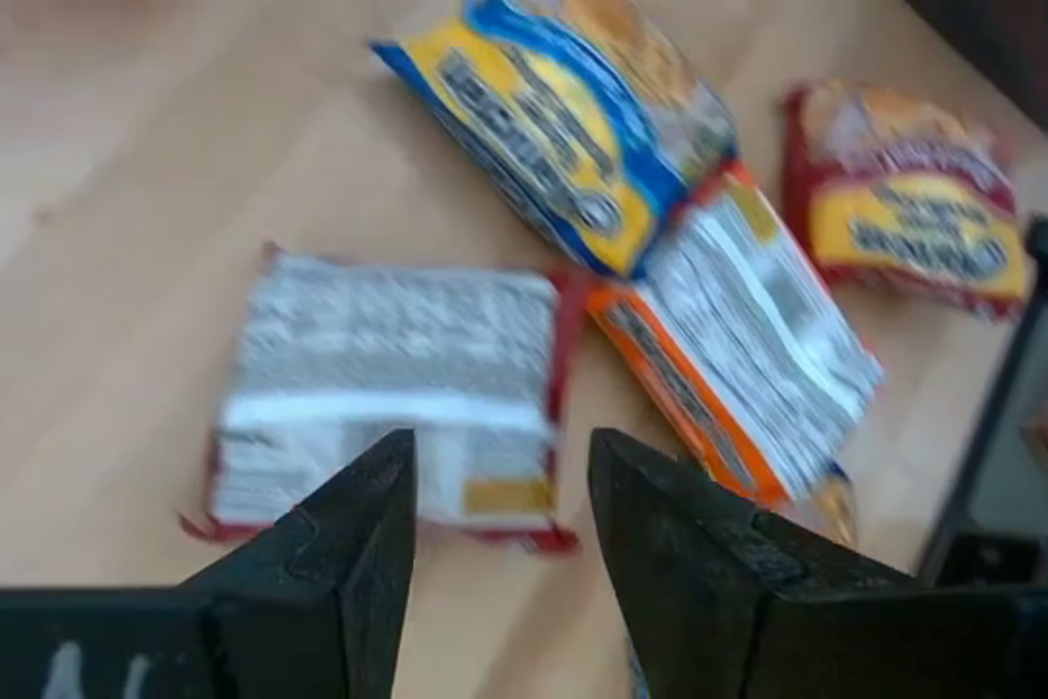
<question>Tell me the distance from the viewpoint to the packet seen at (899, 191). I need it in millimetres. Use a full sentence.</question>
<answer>In this image, the depth of the packet seen at (899, 191) is roughly 305 millimetres.</answer>
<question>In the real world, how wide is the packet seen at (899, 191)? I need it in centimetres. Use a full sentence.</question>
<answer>Side to side, the width of the packet seen at (899, 191) is about 12.3 centimetres.</answer>
